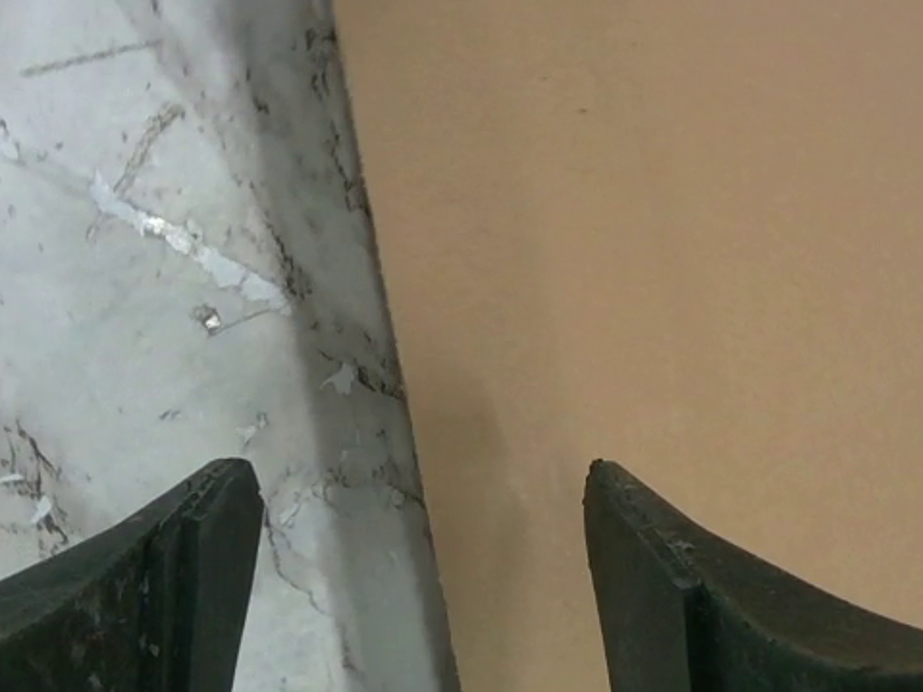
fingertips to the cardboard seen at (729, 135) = 11.1 cm
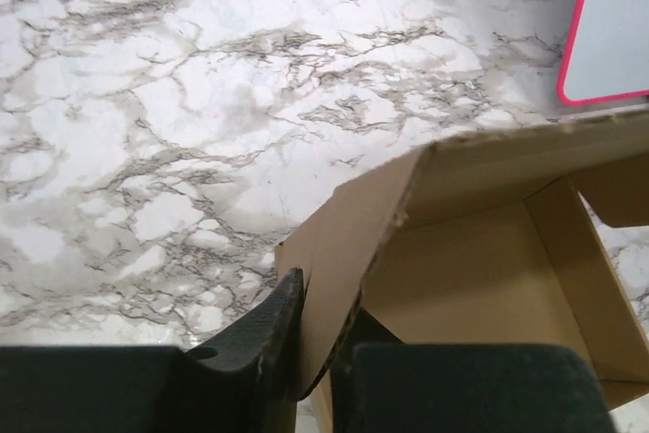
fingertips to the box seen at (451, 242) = 21.9 cm
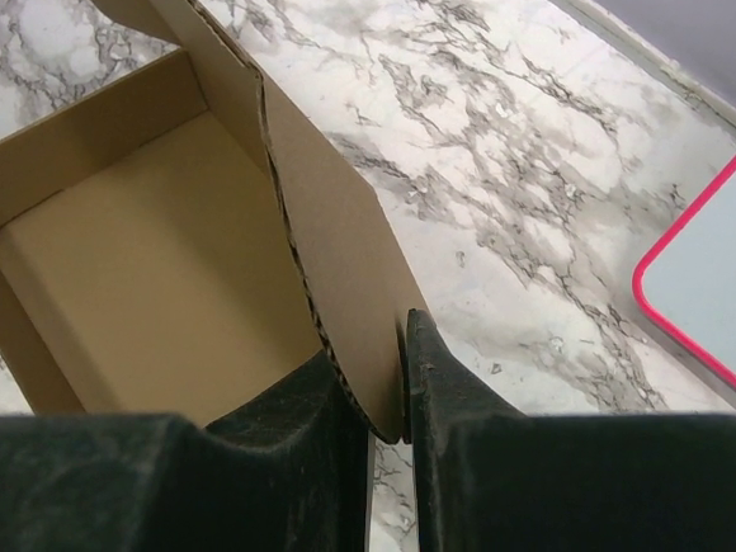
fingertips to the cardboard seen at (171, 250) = 26.9 cm
